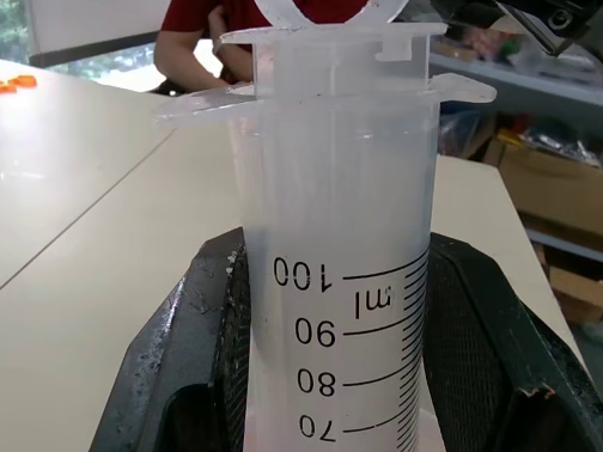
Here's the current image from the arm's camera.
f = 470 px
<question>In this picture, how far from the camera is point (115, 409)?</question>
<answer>Around 0.059 meters.</answer>
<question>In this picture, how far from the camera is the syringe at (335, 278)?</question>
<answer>Around 0.076 meters.</answer>
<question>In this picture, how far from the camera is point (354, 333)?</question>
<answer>Around 0.079 meters.</answer>
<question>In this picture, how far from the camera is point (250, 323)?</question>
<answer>Around 0.089 meters.</answer>
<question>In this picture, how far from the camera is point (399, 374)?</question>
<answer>Around 0.086 meters.</answer>
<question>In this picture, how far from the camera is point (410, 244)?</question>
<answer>Around 0.079 meters.</answer>
